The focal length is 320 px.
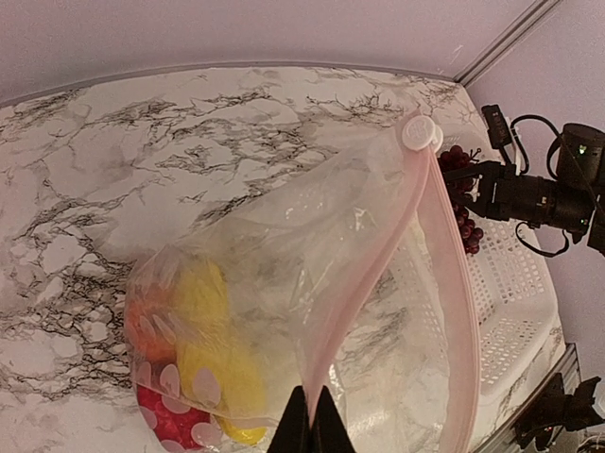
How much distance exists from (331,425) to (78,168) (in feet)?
1.32

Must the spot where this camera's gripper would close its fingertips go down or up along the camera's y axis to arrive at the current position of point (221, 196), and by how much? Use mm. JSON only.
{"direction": "up", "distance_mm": 97}

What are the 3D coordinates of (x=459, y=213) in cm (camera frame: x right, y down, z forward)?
(22.9, -2.9, 44.5)

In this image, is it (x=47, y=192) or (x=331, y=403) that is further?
(x=47, y=192)

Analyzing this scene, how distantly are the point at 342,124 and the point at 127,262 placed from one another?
36.8cm

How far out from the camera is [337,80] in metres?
0.51

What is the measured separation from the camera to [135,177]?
343 mm

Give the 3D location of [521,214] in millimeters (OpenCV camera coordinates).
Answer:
(250, -21, 318)

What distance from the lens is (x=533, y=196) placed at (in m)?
0.30

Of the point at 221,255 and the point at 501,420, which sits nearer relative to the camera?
the point at 221,255

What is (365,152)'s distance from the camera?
0.45 m

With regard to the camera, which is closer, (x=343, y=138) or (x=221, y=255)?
(x=221, y=255)

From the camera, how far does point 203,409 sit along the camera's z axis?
0.742ft

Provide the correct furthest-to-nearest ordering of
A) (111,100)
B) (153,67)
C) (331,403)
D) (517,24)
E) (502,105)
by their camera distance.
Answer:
(502,105) > (517,24) > (153,67) > (111,100) > (331,403)

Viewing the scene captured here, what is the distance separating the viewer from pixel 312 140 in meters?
0.45

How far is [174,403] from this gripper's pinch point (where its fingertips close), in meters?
0.20

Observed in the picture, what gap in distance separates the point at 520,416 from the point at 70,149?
83.9 cm

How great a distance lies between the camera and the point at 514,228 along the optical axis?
47.0 centimetres

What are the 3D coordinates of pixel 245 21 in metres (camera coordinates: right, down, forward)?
(-0.093, -0.310, 0.392)

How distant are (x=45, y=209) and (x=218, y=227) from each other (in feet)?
0.72

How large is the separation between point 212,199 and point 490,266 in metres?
0.45

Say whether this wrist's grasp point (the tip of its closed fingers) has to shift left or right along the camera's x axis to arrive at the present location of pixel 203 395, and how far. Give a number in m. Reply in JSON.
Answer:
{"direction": "left", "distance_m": 0.087}

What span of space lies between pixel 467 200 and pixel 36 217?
0.52 meters

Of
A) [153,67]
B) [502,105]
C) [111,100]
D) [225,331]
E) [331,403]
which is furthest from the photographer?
[502,105]

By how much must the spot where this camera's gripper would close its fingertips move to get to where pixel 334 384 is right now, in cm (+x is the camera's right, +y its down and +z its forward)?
(2.9, 12.7, 25.5)

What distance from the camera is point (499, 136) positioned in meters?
0.33

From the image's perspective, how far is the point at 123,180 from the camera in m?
0.34
